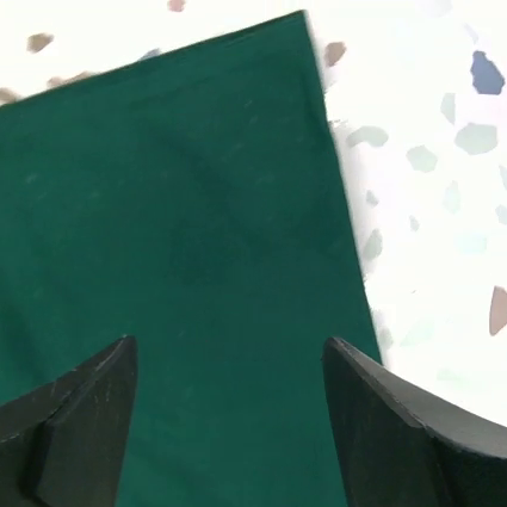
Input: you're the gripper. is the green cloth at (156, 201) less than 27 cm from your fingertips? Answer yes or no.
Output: Yes
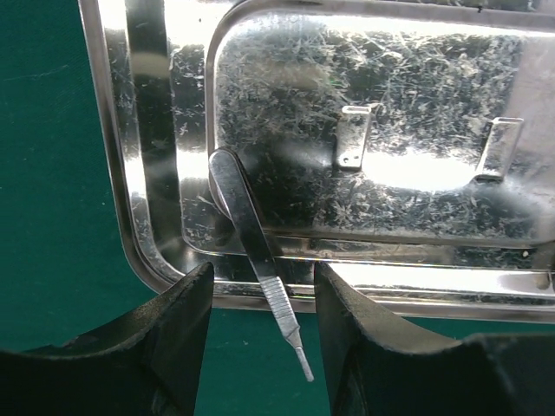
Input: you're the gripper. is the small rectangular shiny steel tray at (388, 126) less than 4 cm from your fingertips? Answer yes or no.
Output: No
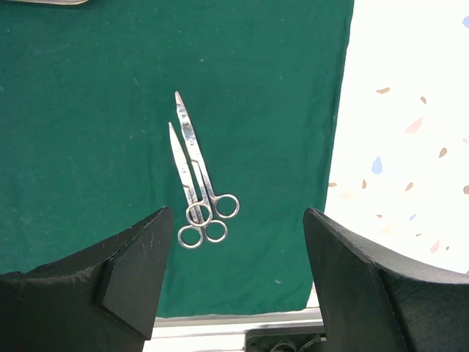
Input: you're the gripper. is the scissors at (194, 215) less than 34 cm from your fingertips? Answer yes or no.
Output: Yes
